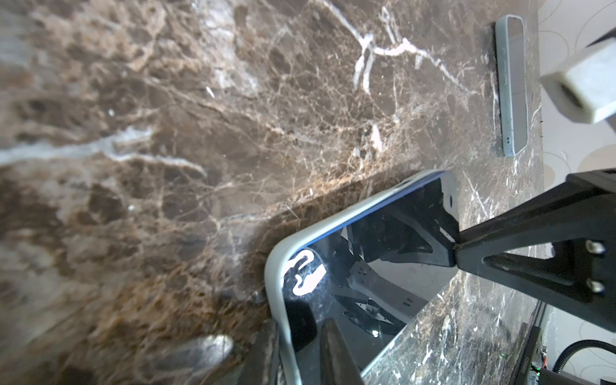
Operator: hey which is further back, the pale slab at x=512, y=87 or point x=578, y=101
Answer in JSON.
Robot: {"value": "pale slab at x=512, y=87"}
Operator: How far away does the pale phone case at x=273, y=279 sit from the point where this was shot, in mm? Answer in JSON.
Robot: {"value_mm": 89}
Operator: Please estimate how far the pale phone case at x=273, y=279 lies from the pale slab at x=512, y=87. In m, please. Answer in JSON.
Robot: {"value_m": 0.359}
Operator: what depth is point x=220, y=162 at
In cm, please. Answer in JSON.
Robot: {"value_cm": 8.5}
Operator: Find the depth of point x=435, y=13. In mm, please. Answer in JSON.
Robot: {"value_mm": 192}
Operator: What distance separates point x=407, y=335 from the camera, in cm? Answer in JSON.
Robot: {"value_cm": 16.6}
